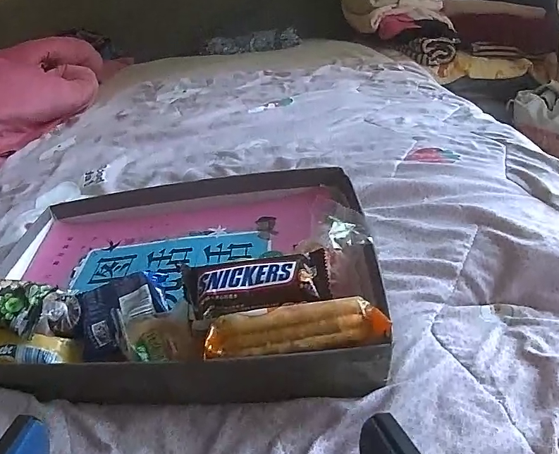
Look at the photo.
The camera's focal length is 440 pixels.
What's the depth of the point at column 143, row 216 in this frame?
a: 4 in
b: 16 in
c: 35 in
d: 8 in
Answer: b
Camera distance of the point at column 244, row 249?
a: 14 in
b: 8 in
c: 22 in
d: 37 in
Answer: a
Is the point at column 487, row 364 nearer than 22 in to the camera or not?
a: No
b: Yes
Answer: b
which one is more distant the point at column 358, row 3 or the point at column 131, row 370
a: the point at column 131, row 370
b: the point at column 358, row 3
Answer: b
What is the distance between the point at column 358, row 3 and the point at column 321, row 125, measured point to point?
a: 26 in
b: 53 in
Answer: b
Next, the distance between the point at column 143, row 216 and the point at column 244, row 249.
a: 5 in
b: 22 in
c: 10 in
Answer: a
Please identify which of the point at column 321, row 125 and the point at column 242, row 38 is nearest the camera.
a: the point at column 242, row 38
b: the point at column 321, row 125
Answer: b
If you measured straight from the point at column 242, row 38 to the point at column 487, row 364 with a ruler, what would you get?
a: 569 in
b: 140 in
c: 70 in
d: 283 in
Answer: c
